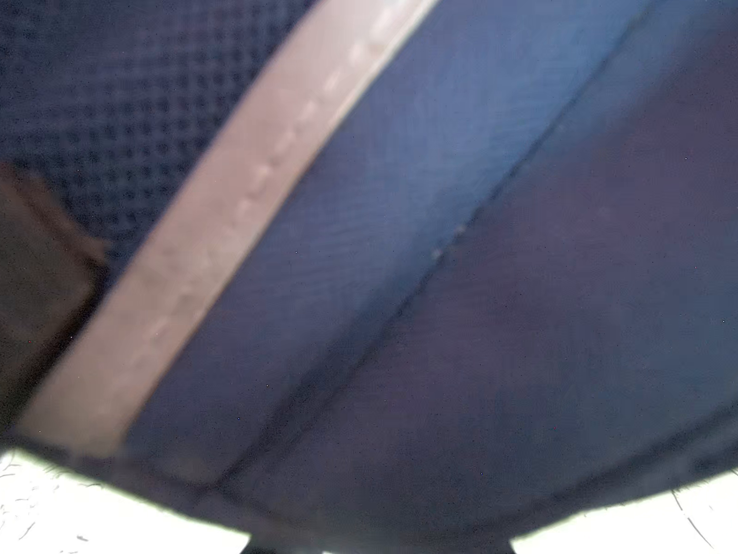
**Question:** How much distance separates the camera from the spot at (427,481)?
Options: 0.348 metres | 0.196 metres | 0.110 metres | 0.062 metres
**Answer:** 0.062 metres

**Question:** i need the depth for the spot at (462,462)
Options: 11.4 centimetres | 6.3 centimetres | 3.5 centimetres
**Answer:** 6.3 centimetres

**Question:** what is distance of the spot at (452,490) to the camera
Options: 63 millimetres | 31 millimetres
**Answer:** 63 millimetres

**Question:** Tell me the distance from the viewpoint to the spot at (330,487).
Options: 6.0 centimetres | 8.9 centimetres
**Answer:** 6.0 centimetres

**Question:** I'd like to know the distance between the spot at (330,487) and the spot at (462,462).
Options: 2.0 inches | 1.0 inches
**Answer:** 1.0 inches

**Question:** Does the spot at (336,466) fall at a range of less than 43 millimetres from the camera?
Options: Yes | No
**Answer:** No

